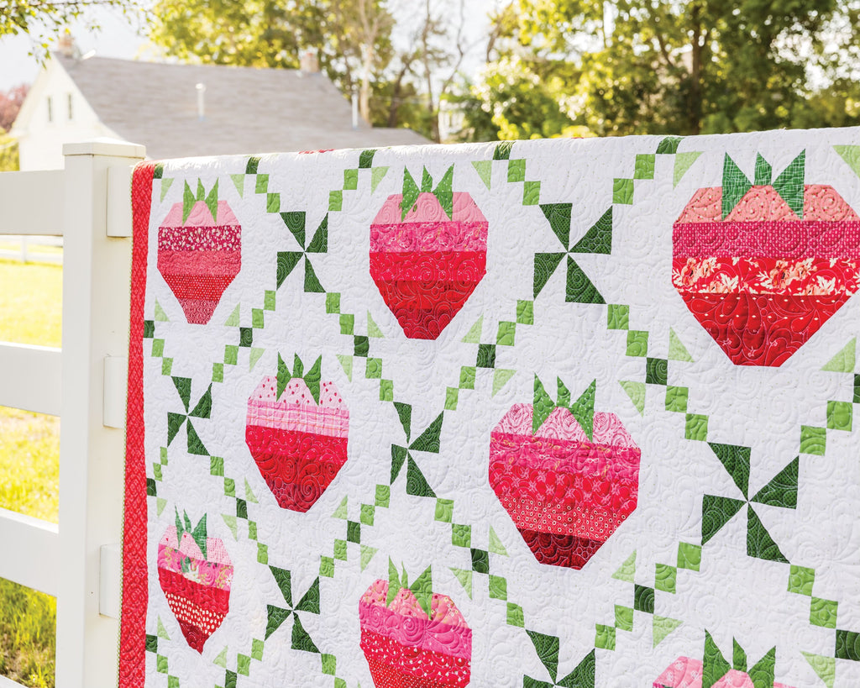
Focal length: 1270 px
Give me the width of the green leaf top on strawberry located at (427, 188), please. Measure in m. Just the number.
0.09
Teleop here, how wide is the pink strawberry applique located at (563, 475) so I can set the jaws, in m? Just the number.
0.22
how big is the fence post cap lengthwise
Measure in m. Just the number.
0.16
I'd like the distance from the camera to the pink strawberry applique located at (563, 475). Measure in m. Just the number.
1.89
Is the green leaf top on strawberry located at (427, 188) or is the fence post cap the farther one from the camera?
fence post cap
